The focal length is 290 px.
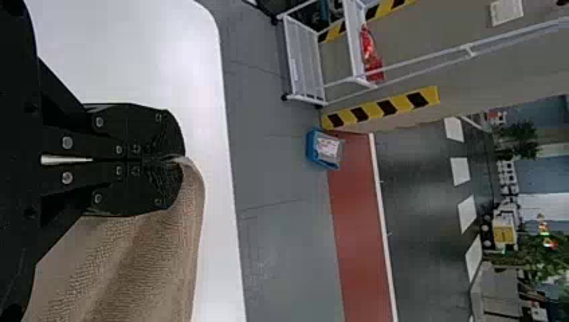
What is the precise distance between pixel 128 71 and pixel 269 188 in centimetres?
135.3

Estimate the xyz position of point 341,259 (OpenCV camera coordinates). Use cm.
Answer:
(41.9, 73.6, 213.6)

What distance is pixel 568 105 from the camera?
10.348 metres

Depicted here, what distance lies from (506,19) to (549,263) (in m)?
7.941

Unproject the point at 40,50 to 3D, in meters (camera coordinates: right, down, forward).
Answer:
(-0.236, -0.106, 0.279)

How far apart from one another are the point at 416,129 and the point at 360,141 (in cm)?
199.4

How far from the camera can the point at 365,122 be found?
2.096m

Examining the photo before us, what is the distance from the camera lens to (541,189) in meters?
10.908

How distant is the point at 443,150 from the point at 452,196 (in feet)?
2.876

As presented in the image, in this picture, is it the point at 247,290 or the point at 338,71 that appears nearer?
the point at 247,290

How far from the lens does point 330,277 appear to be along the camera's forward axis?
200.2 centimetres

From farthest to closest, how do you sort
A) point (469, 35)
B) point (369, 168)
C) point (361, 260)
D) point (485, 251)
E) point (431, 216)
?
point (485, 251) > point (431, 216) > point (369, 168) > point (361, 260) > point (469, 35)

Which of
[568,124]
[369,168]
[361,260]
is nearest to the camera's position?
[361,260]

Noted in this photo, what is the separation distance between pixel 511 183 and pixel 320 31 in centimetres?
1307.3

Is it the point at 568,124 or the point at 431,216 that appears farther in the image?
the point at 568,124

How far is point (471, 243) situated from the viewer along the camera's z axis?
617.0 cm

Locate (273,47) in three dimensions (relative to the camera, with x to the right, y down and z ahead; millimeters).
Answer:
(-75, -731, 1889)

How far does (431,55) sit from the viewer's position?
139.4 cm

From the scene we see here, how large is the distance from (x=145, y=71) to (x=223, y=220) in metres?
0.221

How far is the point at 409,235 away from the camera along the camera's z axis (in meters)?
3.354

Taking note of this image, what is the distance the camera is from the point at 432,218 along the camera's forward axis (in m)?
4.179

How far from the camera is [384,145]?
123.77 inches
